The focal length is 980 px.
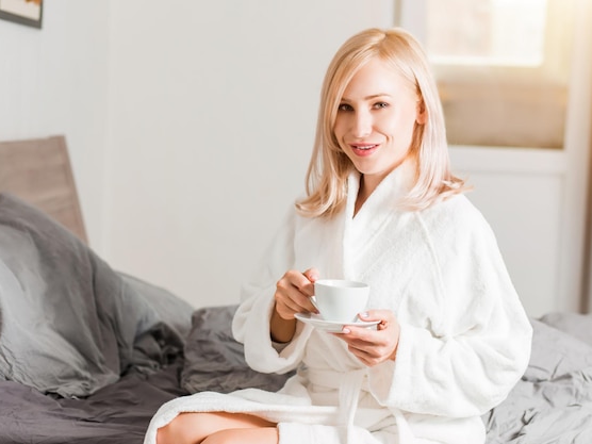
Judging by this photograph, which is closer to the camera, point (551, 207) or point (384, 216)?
point (384, 216)

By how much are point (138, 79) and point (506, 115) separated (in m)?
1.58

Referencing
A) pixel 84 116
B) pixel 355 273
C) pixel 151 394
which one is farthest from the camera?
pixel 84 116

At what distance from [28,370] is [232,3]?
2297 mm

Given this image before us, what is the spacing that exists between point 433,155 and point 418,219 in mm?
148

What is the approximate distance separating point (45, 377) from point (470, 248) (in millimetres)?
1021

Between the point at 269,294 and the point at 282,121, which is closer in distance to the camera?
the point at 269,294

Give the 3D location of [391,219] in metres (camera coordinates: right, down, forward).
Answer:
(0.19, 0.00, 1.94)

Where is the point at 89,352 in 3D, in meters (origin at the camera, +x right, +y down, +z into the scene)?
(-0.50, 0.32, 2.41)

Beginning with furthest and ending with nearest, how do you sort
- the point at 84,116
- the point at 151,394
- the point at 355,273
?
the point at 84,116, the point at 151,394, the point at 355,273

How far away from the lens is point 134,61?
164 inches

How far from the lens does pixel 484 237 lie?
1.89 meters

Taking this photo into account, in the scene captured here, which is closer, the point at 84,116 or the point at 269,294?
the point at 269,294

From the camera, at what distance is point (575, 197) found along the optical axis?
416 cm

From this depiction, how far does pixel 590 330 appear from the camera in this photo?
2.79 m

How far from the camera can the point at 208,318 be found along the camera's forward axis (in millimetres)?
2644

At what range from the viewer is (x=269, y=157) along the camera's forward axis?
13.7 feet

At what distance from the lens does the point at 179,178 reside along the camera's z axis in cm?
420

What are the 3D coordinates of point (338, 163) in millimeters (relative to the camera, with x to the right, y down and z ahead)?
(88, -122, 2056)

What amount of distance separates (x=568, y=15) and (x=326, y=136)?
251 cm

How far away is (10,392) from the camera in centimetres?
211

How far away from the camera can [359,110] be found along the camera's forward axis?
1.92m

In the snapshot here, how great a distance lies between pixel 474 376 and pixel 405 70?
61 cm
